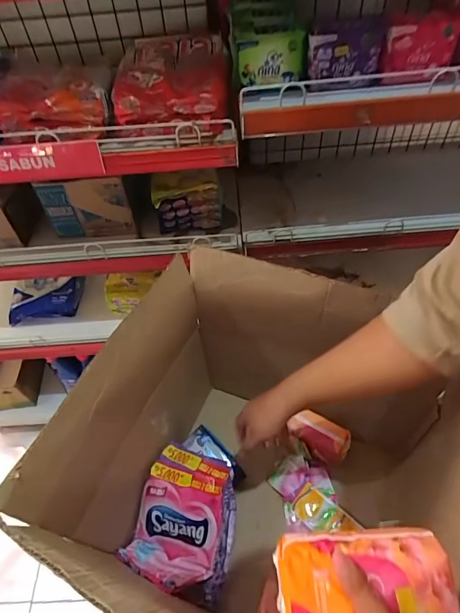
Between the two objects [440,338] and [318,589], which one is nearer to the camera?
[318,589]

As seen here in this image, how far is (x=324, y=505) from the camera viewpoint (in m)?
0.69

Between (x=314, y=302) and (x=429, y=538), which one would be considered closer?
(x=429, y=538)

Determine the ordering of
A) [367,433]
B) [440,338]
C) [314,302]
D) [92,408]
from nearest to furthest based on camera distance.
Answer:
1. [440,338]
2. [92,408]
3. [314,302]
4. [367,433]

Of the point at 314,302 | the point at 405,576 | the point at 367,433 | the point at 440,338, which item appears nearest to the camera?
the point at 405,576

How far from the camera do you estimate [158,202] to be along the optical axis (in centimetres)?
82.3

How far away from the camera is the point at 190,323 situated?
2.093ft

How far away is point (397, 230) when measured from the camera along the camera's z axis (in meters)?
0.83

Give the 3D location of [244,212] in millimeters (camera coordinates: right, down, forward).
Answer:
(36, -230, 939)

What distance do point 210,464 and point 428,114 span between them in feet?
2.29

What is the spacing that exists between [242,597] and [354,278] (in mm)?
818

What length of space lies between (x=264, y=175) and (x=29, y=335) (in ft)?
2.44

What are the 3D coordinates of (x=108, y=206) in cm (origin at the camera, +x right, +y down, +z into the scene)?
(-26.1, -21.4, 83.0)

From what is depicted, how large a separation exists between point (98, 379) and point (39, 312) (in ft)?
2.30

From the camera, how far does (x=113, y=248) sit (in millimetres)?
833

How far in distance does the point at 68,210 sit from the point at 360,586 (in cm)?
81.5

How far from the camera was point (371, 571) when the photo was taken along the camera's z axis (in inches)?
11.85

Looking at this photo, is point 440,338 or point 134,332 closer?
point 440,338

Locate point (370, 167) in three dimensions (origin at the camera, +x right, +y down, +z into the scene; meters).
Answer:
(0.404, -0.401, 1.109)

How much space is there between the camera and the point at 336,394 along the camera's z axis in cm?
46.3

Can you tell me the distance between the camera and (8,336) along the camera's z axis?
39.35 inches

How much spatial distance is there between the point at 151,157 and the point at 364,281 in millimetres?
686

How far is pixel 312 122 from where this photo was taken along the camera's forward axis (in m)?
0.63
